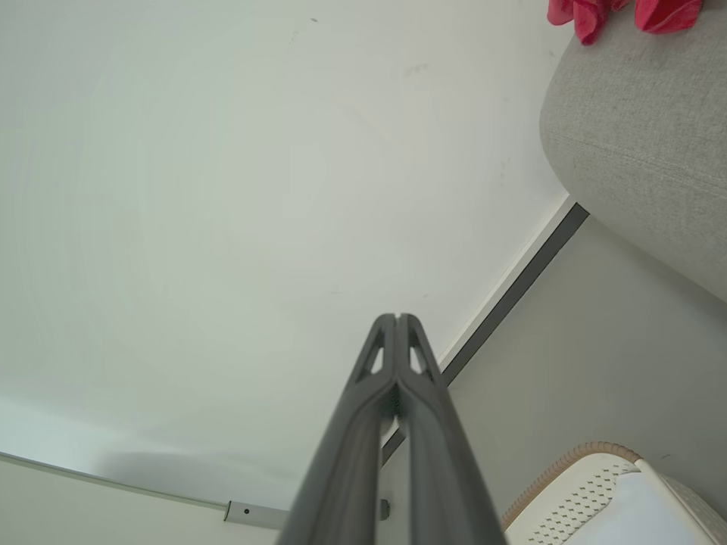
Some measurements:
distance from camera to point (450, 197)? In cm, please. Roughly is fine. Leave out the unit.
69
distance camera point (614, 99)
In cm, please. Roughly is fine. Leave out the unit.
27
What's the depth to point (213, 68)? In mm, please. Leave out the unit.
596
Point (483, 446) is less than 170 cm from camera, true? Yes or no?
Yes.
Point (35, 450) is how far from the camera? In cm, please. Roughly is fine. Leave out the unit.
98
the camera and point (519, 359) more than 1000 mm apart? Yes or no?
No.
